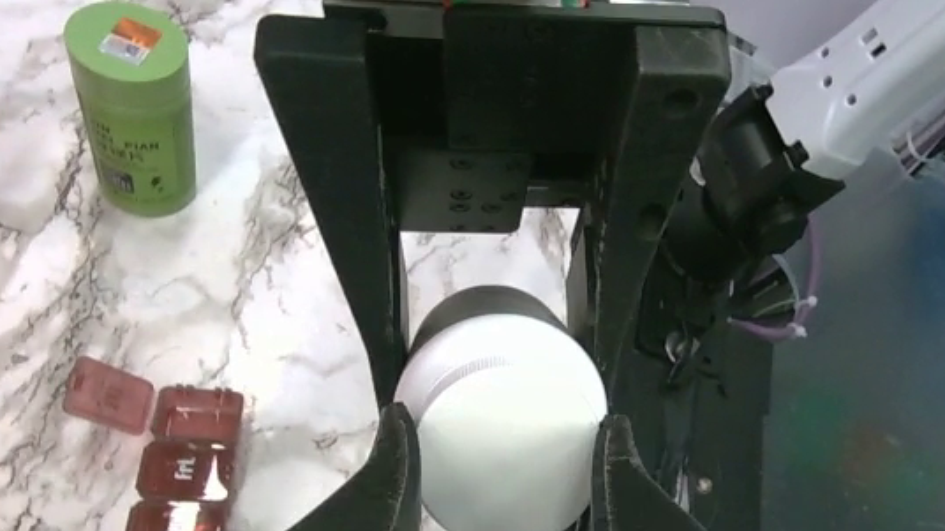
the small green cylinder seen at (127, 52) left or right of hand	left
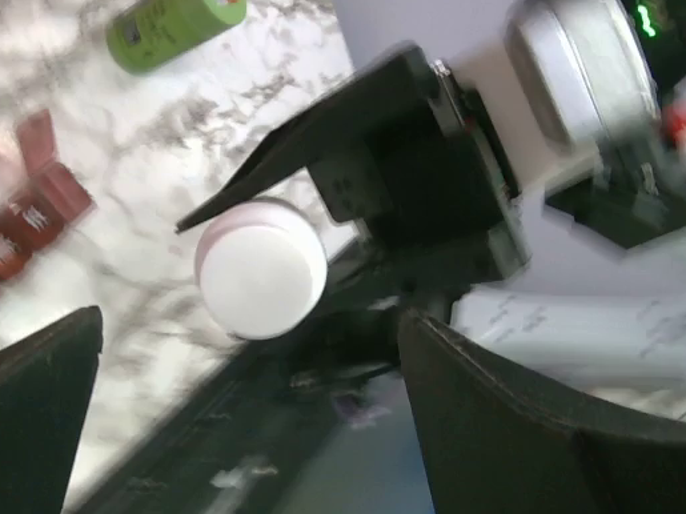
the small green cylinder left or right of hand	left
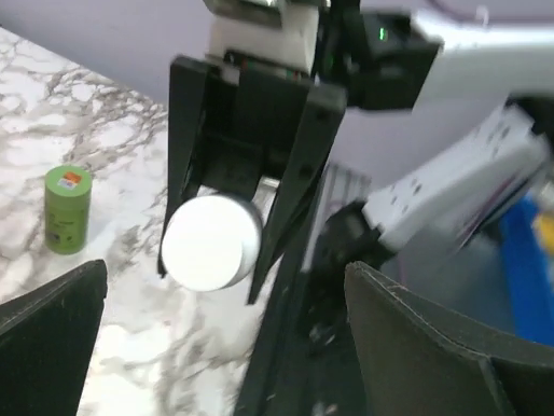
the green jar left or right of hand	left
